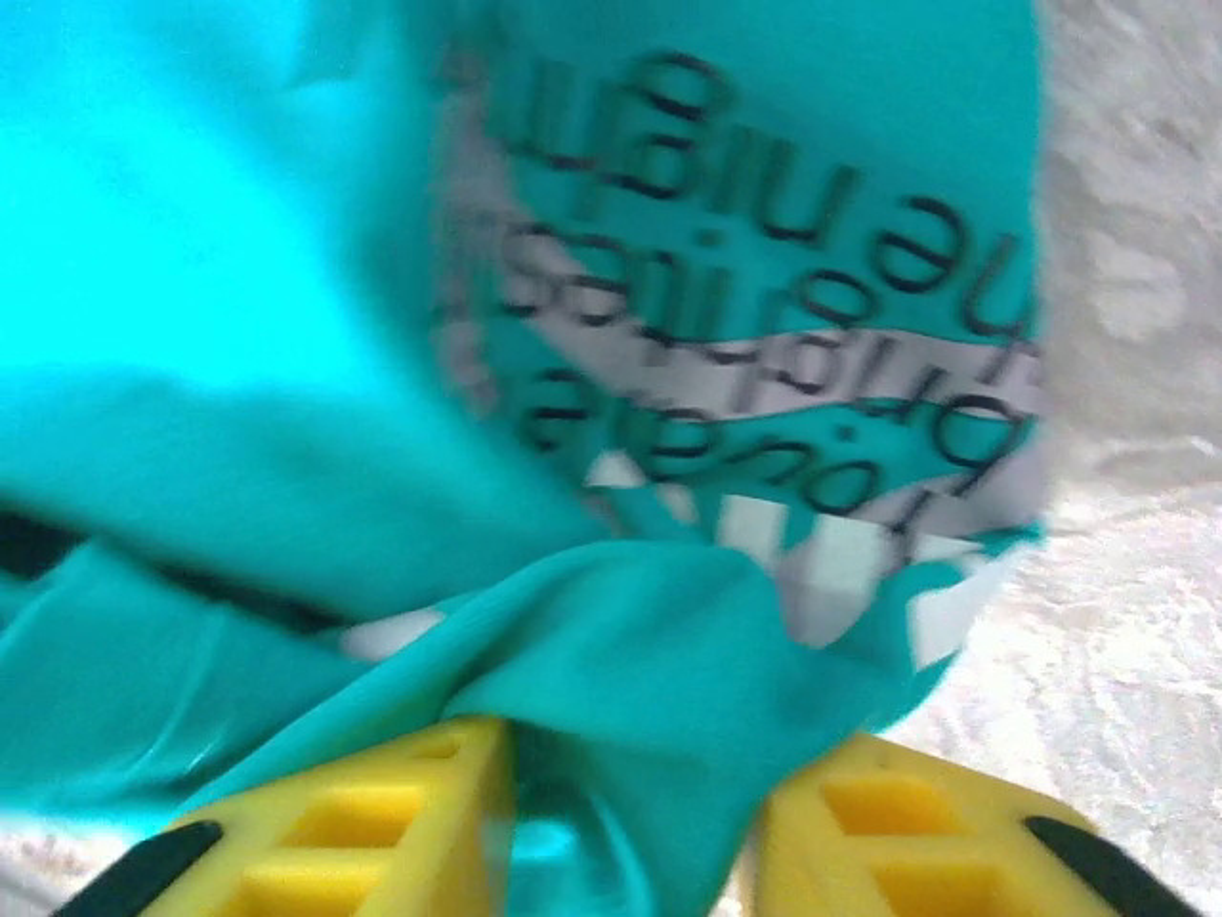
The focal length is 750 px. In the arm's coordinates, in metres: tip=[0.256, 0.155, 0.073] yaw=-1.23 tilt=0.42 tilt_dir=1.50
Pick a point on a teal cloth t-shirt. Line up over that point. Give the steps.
Teal cloth t-shirt: at (711, 256)
Going straight down, the gripper lands at: (622, 741)
Offset right in the image ≈ -0.002 m
Offset up in the image ≈ 0.058 m
Image right, in the arm's axes = (cos(yaw), sin(yaw)) = (cos(-1.23), sin(-1.23)) = (0.334, -0.942)
Image up, in the arm's axes = (-sin(yaw), cos(yaw)) = (0.942, 0.334)
Move = offset right × image right + offset up × image up = -0.002 × (0.334, -0.942) + 0.058 × (0.942, 0.334) = (0.054, 0.021) m
Goal = tip + move = (0.256, 0.155) + (0.054, 0.021) = (0.310, 0.176) m
Distance to move = √(0.054² + 0.021²) = 0.058 m
Lined up before moving (within 0.02 m)? 0.058 ≥ 0.02, so no
